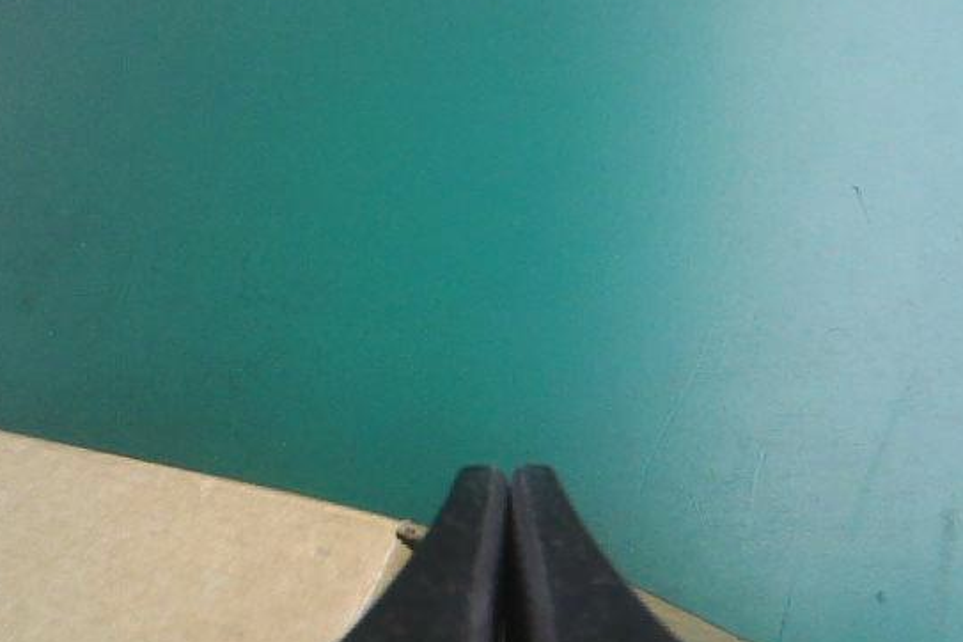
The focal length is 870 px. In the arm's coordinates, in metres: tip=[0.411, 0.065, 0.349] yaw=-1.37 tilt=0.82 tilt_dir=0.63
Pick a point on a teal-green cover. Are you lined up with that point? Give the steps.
Teal-green cover: pixel (665, 208)
Where the gripper would land if lowered straight down: (771, 606)
Gap right in the image: about -0.033 m
Gap up in the image: about 0.185 m
Image right, in the arm's axes = (cos(yaw), sin(yaw)) = (cos(-1.37), sin(-1.37)) = (0.199, -0.980)
Image up, in the arm's axes = (-sin(yaw), cos(yaw)) = (0.980, 0.199)
Move = gap right * image right + gap up * image up = -0.033 * (0.199, -0.980) + 0.185 * (0.980, 0.199) = (0.175, 0.069) m
Goal = tip + move = (0.411, 0.065) + (0.175, 0.069) = (0.586, 0.134) m
Distance to move = sqrt(0.175^2 + 0.069^2) = 0.188 m
Lined up (within 0.02 m)? 0.188 >= 0.02, so no
